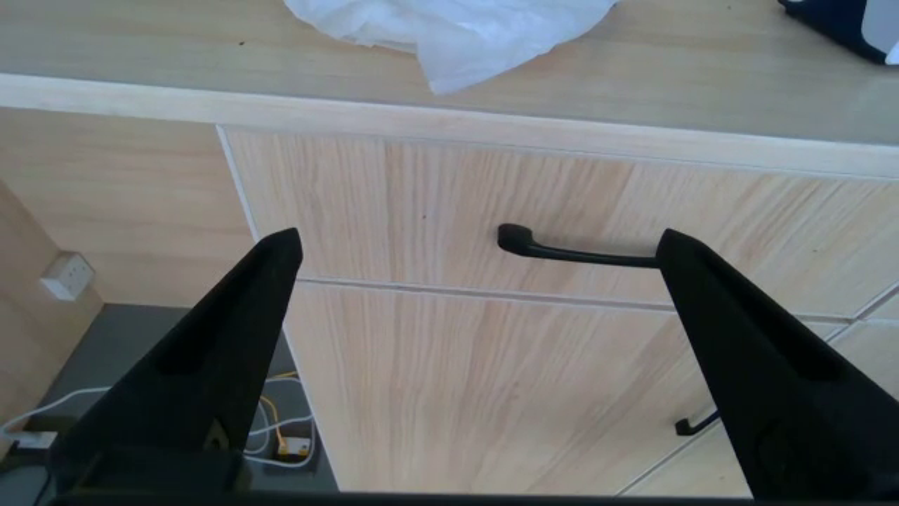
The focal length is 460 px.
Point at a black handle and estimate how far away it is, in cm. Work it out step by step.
Location: (576, 255)
Edge pixels: (497, 235), (628, 266)
Size in pixels = √((628 - 497)² + (266 - 235)²) = 135 px
Real size ≈ 9.0 cm
Depth = focal length × real size / size in pixels = 460 × 9.0 / 135 = 30.7 cm
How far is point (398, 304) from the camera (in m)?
0.36
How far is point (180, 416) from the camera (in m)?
0.07
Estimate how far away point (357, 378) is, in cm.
45.5
